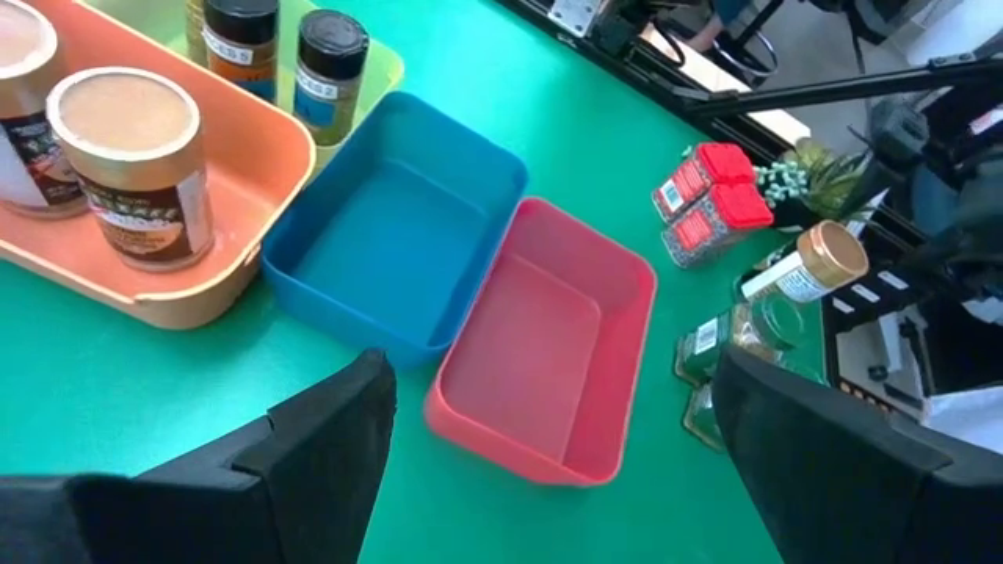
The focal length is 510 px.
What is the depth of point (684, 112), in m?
0.656
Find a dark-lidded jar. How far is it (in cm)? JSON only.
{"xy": [760, 326], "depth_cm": 37.7}
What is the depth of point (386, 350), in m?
0.323
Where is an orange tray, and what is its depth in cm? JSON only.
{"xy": [259, 143], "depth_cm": 33.9}
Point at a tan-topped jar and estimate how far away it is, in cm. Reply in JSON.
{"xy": [123, 115], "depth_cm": 24.2}
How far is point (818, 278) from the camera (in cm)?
45.0
